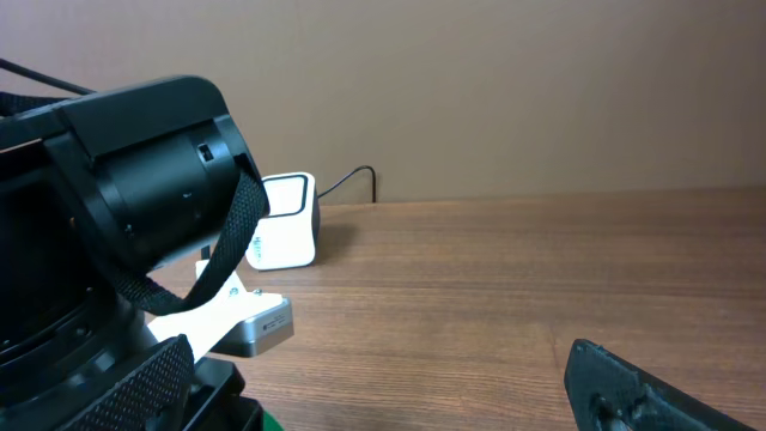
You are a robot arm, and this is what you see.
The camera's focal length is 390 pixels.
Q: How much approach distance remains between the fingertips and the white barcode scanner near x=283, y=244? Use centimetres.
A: 35.2cm
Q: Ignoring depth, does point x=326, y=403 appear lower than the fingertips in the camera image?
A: yes
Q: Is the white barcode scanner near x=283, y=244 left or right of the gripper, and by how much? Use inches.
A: 4.8in to the left
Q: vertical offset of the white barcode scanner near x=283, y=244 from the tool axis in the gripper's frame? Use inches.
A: 6.4in down
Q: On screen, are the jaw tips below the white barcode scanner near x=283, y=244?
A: yes
